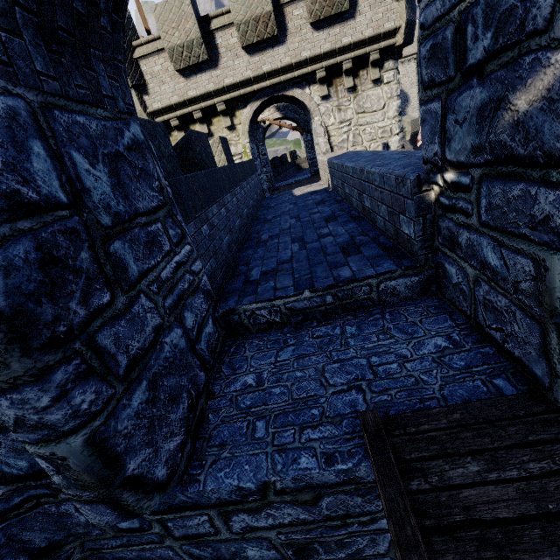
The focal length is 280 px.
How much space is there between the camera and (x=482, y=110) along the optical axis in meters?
1.98

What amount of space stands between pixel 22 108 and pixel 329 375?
3.00 metres

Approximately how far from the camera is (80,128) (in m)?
2.00

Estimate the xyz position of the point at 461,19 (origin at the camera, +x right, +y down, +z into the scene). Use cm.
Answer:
(127, -183, 197)

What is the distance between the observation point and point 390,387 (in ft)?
8.19

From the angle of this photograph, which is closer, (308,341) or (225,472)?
(225,472)

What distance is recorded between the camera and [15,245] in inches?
53.6

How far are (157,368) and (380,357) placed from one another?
2.08 meters

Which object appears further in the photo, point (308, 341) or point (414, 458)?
point (308, 341)

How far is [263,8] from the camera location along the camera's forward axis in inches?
365

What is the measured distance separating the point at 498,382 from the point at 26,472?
3710 mm

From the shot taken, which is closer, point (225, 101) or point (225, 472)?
point (225, 472)

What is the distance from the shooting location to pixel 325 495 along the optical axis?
2.14 meters

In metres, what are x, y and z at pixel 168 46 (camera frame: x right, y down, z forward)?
(-3.88, -8.11, 9.74)

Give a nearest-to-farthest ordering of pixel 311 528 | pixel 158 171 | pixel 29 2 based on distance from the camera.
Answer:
pixel 29 2, pixel 311 528, pixel 158 171

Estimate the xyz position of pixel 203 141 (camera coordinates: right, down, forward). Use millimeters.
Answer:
(-2022, -3663, 7395)

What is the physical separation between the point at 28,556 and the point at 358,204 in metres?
6.54

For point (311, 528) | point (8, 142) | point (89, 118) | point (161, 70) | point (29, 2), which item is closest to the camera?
point (8, 142)

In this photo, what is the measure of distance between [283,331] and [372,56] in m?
11.5

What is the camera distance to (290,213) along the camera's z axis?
8.20 m

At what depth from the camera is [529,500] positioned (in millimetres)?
1564

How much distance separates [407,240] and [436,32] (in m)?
2.00

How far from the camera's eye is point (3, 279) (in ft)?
4.24
